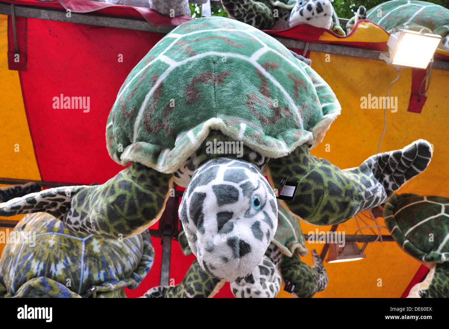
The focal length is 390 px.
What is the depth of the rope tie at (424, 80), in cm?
227.1
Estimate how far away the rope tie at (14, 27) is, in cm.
188.5
